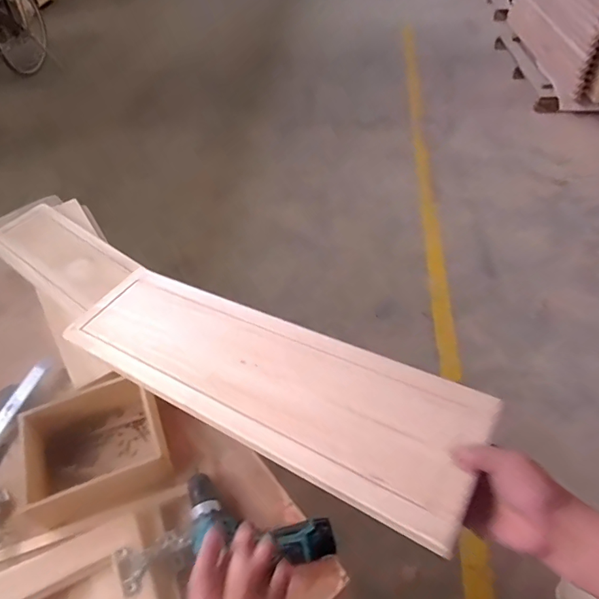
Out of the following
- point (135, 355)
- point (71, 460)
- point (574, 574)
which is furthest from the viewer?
point (71, 460)

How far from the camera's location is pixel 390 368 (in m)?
0.564

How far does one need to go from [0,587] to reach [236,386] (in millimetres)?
477

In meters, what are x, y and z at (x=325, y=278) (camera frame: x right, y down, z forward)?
(0.113, -0.095, 2.177)

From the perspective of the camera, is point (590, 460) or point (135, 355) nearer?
point (135, 355)

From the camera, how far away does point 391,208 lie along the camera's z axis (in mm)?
2078

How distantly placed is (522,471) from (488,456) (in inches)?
1.16

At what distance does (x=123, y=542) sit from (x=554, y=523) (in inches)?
21.76

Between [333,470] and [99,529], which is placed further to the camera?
[99,529]

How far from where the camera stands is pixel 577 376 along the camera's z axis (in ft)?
6.003

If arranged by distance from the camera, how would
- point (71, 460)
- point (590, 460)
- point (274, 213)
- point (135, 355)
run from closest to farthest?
point (135, 355) < point (71, 460) < point (590, 460) < point (274, 213)

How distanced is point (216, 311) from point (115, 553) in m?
0.370

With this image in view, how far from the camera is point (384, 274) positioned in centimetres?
205.2

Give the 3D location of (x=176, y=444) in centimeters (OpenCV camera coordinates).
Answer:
(-19.0, 22.2, 68.9)

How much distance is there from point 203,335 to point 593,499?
1613mm

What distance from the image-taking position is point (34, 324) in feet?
3.126

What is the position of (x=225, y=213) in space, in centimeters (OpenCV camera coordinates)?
(-40.9, -46.4, 246.8)

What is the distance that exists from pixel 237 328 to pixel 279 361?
0.086m

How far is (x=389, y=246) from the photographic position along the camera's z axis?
2.060 metres

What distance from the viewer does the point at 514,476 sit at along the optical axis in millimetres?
446

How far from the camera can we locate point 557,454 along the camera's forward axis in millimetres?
1684

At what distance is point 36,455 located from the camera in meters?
0.716

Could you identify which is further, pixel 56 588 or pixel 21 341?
pixel 21 341
